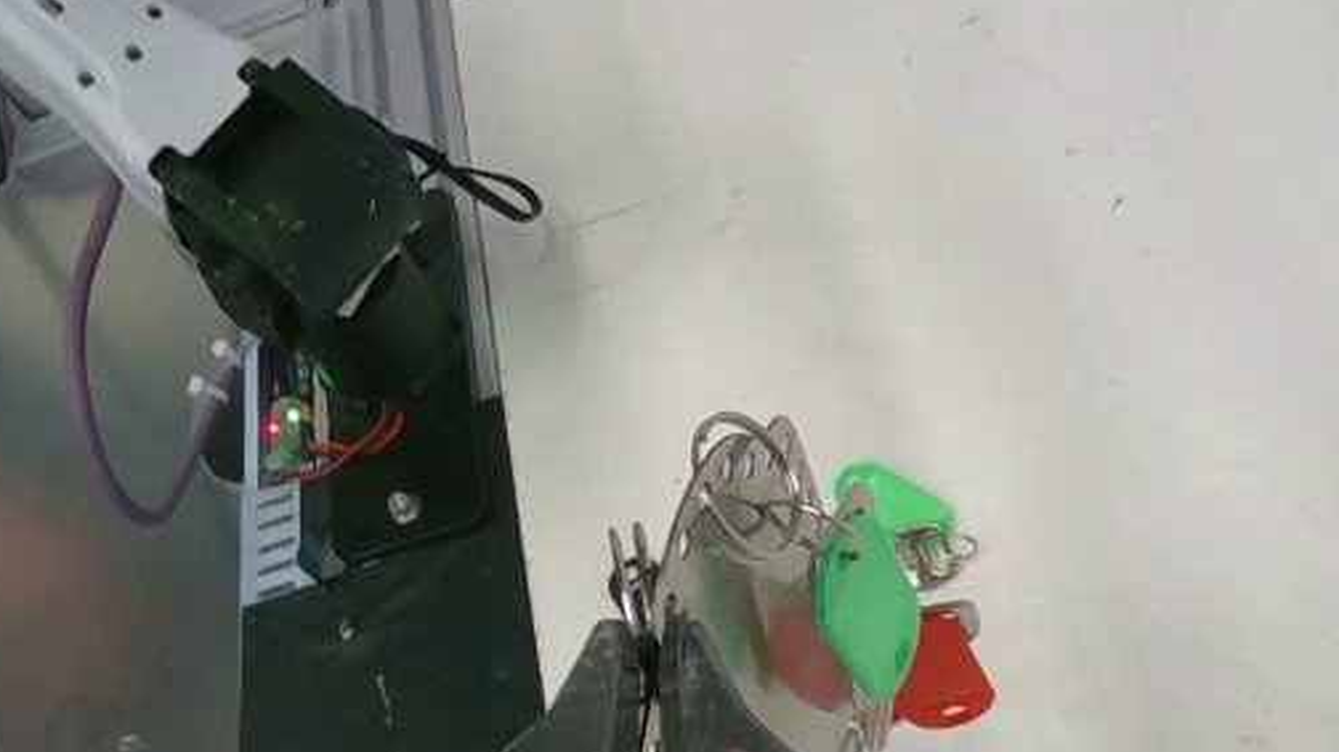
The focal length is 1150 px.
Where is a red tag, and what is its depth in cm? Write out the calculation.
Pixel: (947, 697)
Endpoints: (935, 729), (966, 636)
Span in the image = sqrt((966 - 935)^2 + (729 - 636)^2) = 98 px
Real span: about 3.4 cm
Depth = focal length * real span / span in the image = 1150 * 3.4 / 98 = 39.9 cm
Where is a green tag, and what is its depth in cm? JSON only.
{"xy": [862, 575], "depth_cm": 20.6}
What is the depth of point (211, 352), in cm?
56.9
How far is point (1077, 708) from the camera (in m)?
0.381
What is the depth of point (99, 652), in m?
0.500
